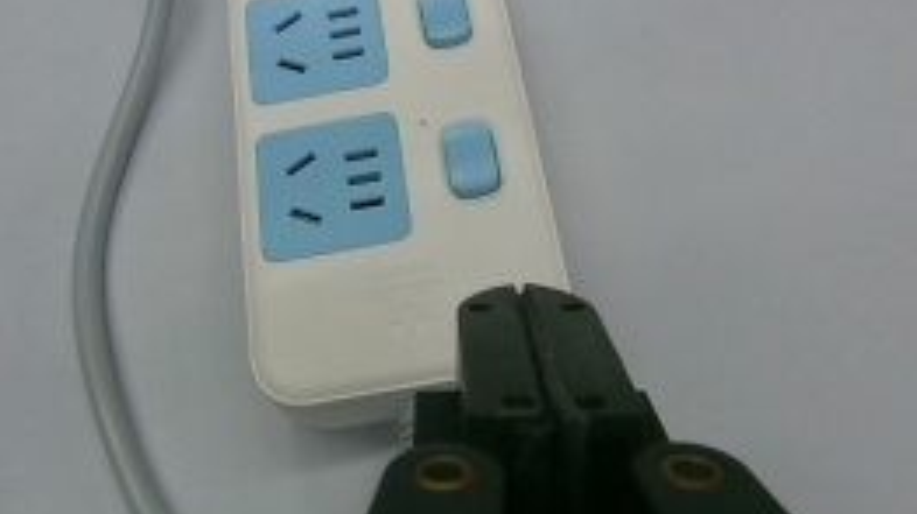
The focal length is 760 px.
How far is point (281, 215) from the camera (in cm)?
17.3
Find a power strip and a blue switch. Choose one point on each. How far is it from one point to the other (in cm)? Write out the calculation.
Power strip: pixel (400, 218), depth ≈ 17.0 cm
Blue switch: pixel (470, 159), depth ≈ 17.2 cm
Difference across the image ≈ 2.1 cm
Depth difference = 17.2 − 17.0 = 0.2 cm
Distance = √(difference across the image² + depth difference²) = √(2.1² + 0.2²) = 2.1 cm
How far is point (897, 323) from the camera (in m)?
0.18
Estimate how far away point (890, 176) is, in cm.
19.6
